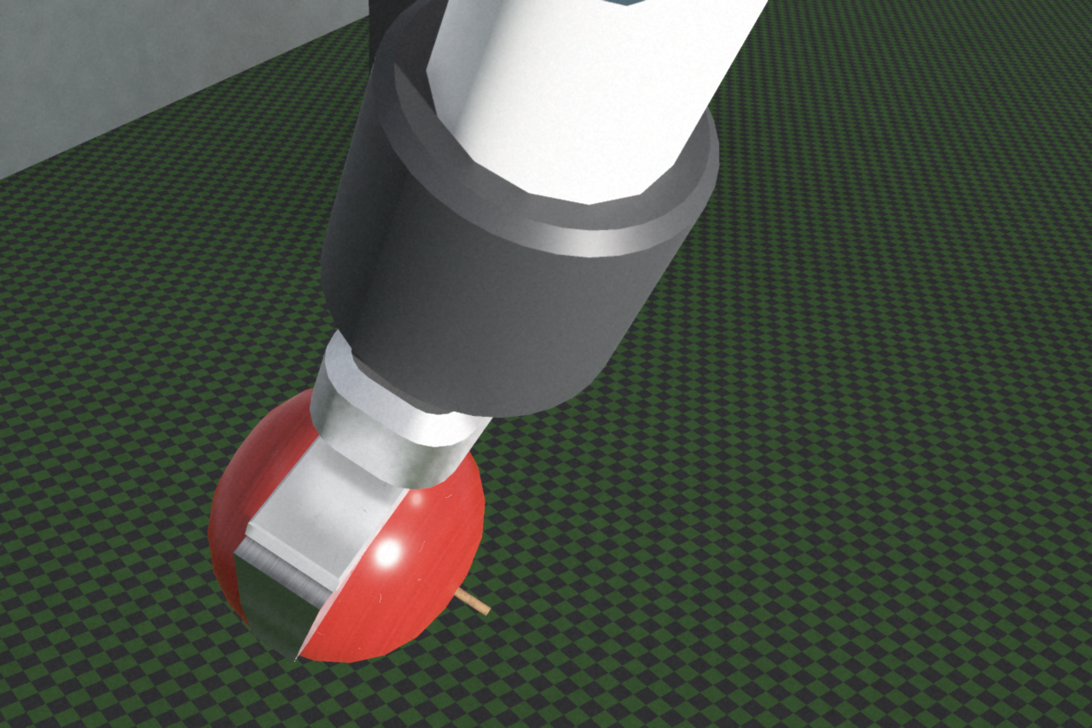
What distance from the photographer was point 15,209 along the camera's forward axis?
10.208 feet

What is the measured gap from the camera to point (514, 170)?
21.6 centimetres

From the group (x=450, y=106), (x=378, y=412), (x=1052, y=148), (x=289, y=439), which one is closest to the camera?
(x=450, y=106)

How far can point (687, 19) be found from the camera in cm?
18.8

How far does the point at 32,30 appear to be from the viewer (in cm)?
322.2

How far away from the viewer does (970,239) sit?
327.7 cm

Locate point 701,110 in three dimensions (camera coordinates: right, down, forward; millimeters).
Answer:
(25, -40, 219)

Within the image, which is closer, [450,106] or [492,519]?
[450,106]

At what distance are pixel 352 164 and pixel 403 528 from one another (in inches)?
4.79

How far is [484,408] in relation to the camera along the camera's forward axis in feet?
0.840

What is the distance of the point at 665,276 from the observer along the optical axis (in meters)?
3.008

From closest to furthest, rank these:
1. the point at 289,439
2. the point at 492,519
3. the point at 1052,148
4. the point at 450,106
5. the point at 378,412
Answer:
the point at 450,106 < the point at 378,412 < the point at 289,439 < the point at 492,519 < the point at 1052,148

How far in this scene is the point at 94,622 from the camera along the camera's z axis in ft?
6.360

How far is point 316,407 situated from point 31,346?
2.494 m

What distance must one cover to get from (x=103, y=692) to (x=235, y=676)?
0.170 meters

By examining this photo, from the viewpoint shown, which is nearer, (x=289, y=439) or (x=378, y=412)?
(x=378, y=412)

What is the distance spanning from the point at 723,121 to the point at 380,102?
3.767 meters

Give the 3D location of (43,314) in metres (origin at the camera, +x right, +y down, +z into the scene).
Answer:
(-0.984, -0.098, 2.699)

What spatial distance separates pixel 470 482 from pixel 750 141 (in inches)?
138.49

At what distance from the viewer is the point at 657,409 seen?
2525 mm

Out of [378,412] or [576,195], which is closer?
[576,195]

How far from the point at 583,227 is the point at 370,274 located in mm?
44

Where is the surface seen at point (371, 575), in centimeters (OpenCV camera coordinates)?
(-4.2, 5.1, 33.3)
